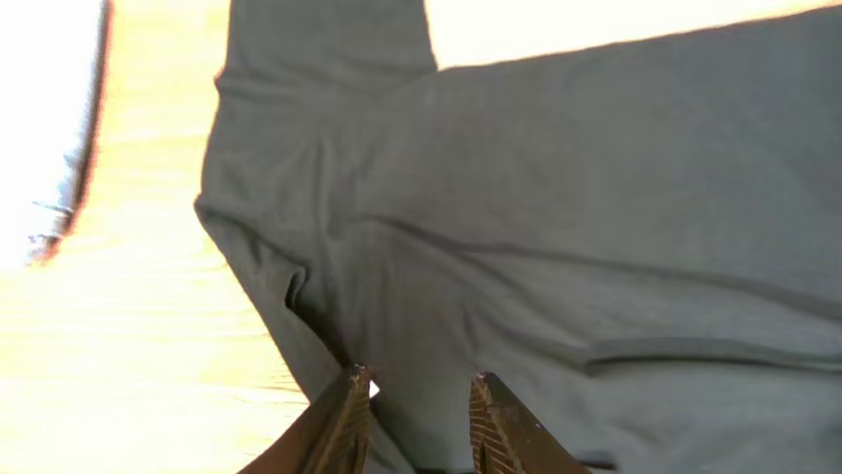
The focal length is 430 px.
### Does the end effector need a leftward or rightward shift to align with the dark fabric at x=550, y=219?
right

### Robot, how far forward along the tool axis is the dark fabric at x=550, y=219 from your fingertips (millimeters)? Leave out the unit.
235

